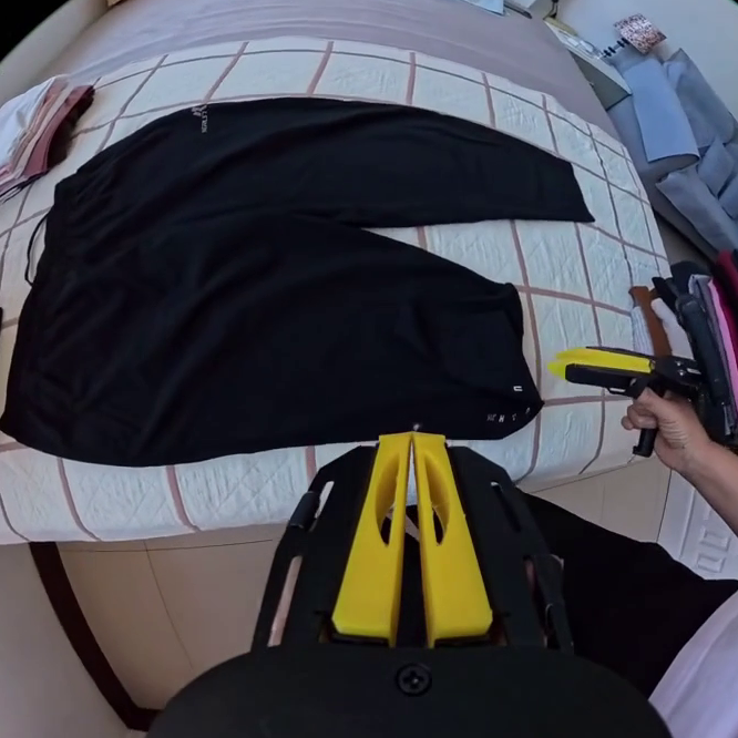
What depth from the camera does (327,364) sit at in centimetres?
40.5

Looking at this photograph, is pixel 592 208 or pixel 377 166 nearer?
pixel 377 166

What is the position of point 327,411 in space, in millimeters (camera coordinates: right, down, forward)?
(-54, 53, 396)

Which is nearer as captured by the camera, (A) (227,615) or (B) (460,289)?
(B) (460,289)

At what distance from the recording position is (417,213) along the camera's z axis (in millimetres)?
474

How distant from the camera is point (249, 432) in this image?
37.2cm

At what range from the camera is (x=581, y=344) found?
0.540m

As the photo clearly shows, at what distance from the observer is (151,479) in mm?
349

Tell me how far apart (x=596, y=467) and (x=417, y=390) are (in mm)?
480

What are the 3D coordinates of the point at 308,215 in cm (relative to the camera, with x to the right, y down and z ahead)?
(-8.7, -21.8, 42.0)

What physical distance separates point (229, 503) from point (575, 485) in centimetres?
155.9

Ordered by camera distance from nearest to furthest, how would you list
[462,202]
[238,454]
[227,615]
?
[238,454] → [462,202] → [227,615]

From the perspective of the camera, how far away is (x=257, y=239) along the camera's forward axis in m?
0.394

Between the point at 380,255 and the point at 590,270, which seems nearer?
the point at 380,255

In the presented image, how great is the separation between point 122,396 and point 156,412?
0.056 m

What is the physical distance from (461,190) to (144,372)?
563mm

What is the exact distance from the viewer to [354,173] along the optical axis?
0.452 m

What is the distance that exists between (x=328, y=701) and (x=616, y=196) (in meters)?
1.108

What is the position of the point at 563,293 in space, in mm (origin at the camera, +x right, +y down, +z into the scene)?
(377, -169, 545)

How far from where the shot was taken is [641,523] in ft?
4.475

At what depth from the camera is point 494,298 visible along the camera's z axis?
48.3 centimetres

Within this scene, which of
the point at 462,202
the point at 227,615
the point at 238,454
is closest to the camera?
the point at 238,454

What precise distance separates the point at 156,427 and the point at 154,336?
0.376 feet
